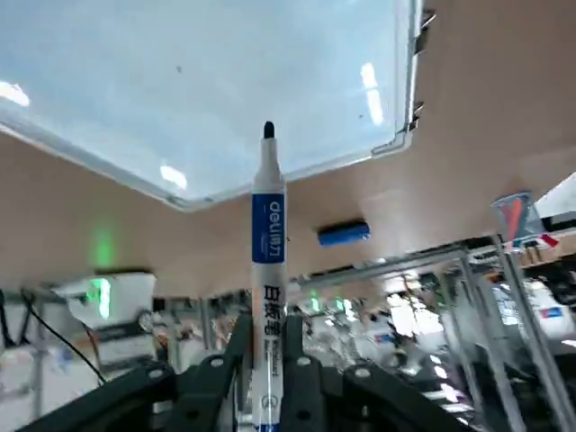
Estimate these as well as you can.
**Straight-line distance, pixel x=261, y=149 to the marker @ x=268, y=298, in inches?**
2.4

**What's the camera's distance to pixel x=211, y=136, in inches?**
12.5

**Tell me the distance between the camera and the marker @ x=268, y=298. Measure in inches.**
5.5

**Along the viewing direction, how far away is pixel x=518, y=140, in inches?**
18.6

